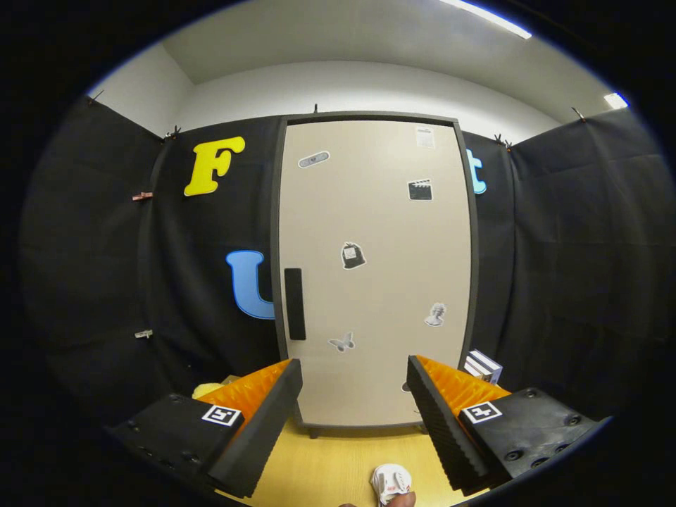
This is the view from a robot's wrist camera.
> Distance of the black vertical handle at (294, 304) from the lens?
16 inches
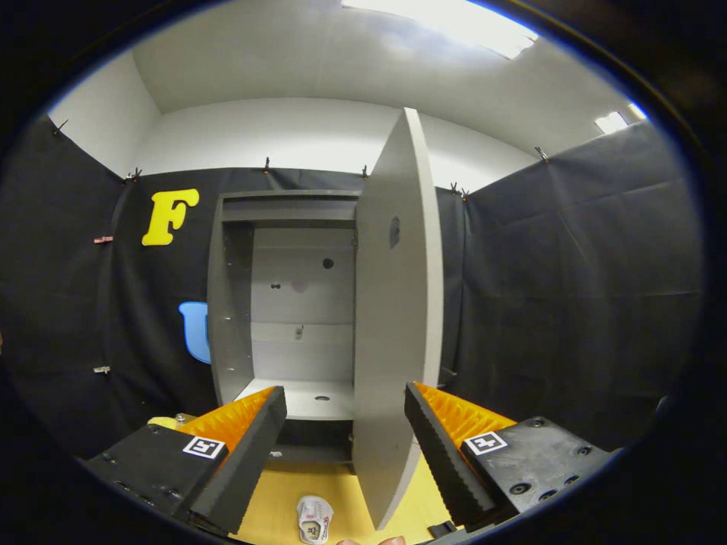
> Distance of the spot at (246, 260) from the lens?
27 inches
